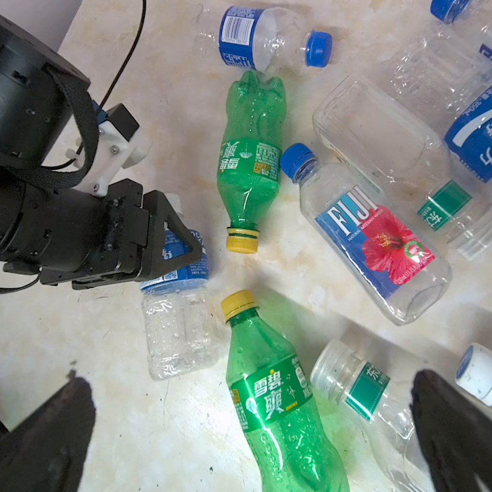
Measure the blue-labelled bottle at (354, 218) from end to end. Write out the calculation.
Actual size ≈ 16.2 cm
Endpoints: (290, 147), (431, 305)
Size in pixels = √((431 - 290)² + (305 - 147)²) = 212 px
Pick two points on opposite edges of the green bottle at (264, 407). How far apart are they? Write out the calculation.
Actual size ≈ 5.7 cm
Endpoints: (238, 416), (311, 392)
Size in pixels = √((311 - 238)² + (416 - 392)²) = 77 px
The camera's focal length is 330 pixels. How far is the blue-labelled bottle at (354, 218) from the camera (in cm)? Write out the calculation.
Depth = focal length · actual size / size in pixels = 330 · 16.2 / 212 = 25.2 cm
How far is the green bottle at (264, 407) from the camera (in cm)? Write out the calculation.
Depth = focal length · actual size / size in pixels = 330 · 5.7 / 77 = 24.4 cm
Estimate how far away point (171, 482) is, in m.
0.31
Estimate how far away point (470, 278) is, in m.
0.26
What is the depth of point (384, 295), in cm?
23.8
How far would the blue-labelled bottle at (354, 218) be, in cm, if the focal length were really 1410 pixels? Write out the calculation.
Depth = focal length · actual size / size in pixels = 1410 · 16.2 / 212 = 107.7 cm
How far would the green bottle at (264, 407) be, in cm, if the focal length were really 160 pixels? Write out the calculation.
Depth = focal length · actual size / size in pixels = 160 · 5.7 / 77 = 11.8 cm
